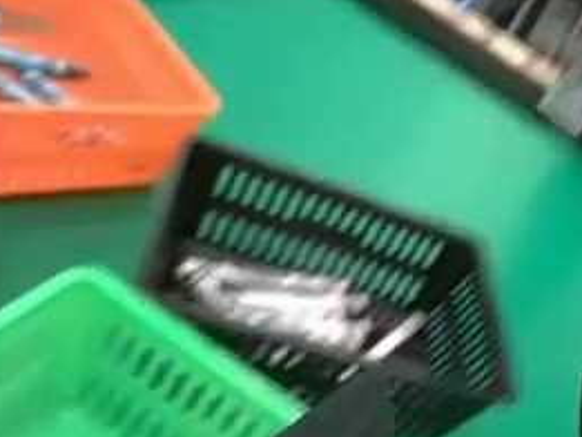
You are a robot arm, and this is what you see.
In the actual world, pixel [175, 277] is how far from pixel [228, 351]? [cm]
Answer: Around 6.1 cm.
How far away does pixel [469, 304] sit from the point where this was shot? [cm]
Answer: Around 34.3 cm.
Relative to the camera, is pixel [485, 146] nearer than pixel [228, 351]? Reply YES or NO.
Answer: NO.
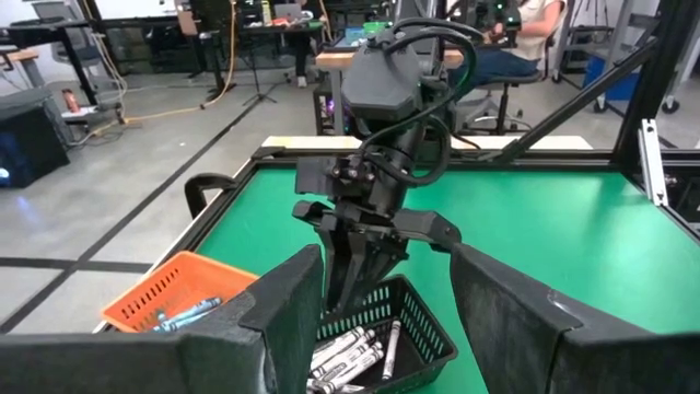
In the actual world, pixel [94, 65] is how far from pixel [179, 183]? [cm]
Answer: Around 232.5 cm.
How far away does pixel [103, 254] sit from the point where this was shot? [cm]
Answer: Around 176.7 cm.
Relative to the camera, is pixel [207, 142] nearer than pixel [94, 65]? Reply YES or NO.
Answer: YES.
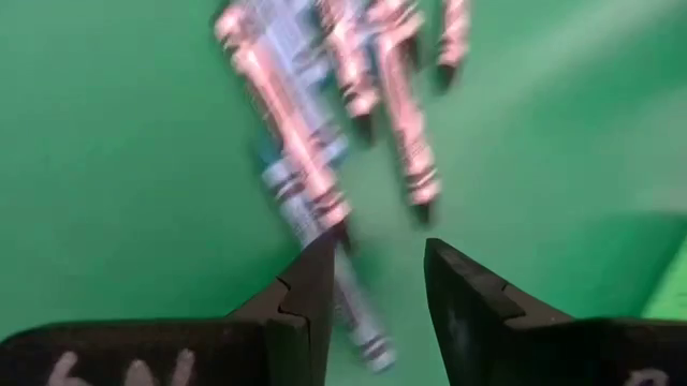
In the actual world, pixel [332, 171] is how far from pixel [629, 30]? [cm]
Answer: Around 20.2 cm.
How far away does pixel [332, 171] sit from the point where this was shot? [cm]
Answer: Around 13.1 cm.
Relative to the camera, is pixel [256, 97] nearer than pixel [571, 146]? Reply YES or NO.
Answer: YES.
